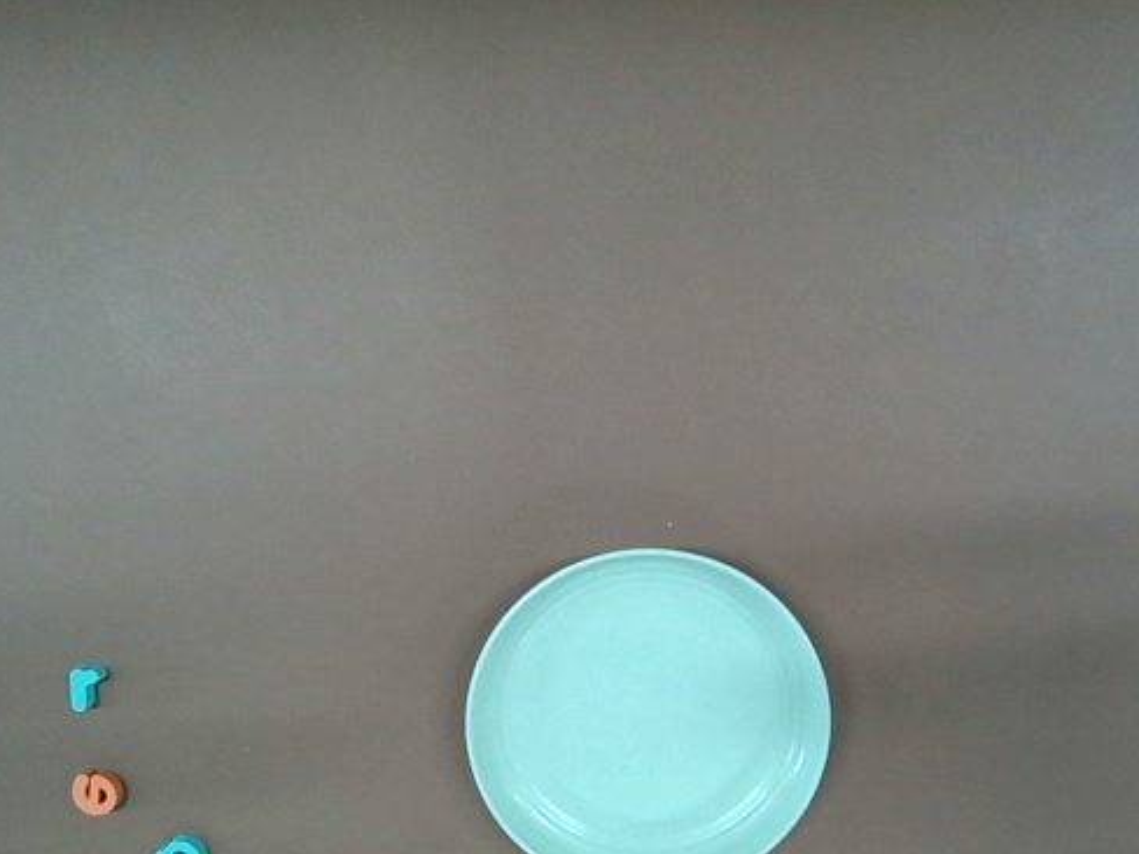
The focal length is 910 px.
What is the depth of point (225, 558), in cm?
49.8
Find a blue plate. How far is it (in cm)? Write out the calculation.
Location: (652, 696)
Edge pixels: (467, 722), (829, 722)
Apparent span = 829 - 467 = 362 px
Actual span: about 19.7 cm
Distance from the camera = focal length * actual span / apparent span = 910 * 19.7 / 362 = 49.5 cm
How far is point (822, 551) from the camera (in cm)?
49.5
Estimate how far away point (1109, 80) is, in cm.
44.9
